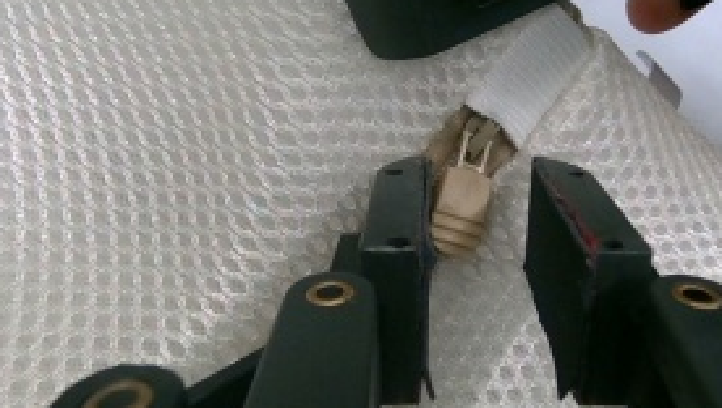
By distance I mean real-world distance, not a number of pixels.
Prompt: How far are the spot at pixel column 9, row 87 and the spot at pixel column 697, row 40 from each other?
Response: 245 mm

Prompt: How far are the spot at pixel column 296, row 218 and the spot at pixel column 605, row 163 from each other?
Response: 75 mm

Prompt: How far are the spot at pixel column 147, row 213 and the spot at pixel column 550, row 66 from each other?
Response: 103 mm

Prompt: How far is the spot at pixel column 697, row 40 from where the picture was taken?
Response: 225 mm

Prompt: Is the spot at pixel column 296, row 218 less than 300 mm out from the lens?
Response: Yep

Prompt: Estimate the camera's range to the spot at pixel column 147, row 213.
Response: 138 mm

